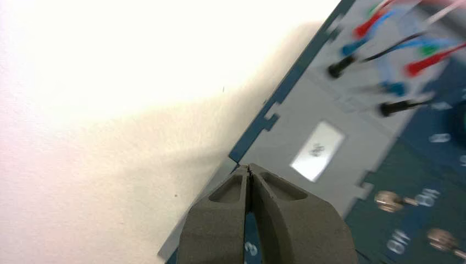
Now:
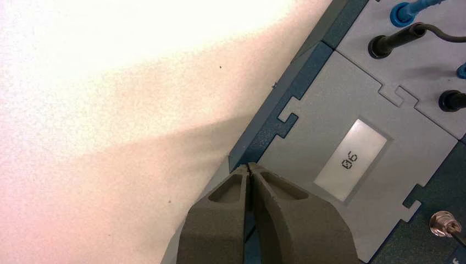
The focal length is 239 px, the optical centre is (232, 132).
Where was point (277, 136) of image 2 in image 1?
[263, 129]
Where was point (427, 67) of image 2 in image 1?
[369, 85]
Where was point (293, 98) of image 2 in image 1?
[275, 103]
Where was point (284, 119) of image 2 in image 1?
[268, 118]
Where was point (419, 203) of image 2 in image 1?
[372, 185]
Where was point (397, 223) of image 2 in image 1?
[354, 200]
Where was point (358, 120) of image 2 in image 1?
[322, 121]
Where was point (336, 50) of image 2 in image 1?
[304, 73]
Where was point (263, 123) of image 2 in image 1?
[254, 120]
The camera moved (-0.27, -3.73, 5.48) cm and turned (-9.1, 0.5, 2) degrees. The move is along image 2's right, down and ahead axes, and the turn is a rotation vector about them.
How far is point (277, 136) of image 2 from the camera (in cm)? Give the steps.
Match in image 1: (263, 129)
Lens distortion: small
Without the rotation = (263, 129) rotated by (9.1, -0.5, -2) degrees = (261, 90)
Disparity in y = 90 - 136 = -46 px
Pixels from centre = 90 - 132 = -42 px
Depth = (focal length * move down - pixels from centre * move ahead) / disparity = (239 * (-3.73) - (-42) * 5.48) / (-46) = (-891.47 - (-230.16)) / (-46) = -661.31 / (-46) = 14.4 cm
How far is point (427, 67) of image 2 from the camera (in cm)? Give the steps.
Match in image 1: (369, 85)
Lens distortion: small
Without the rotation = (369, 85) rotated by (9.1, -0.5, -2) degrees = (370, 39)
Disparity in x = 370 - 427 = -57 px
Pixels from centre = 370 - 232 = 138 px
Depth = (focal length * move right - pixels from centre * move ahead) / disparity = (239 * (-0.27) - 138 * 5.48) / (-57) = (-64.53 - 756.24) / (-57) = -820.77 / (-57) = 14.4 cm
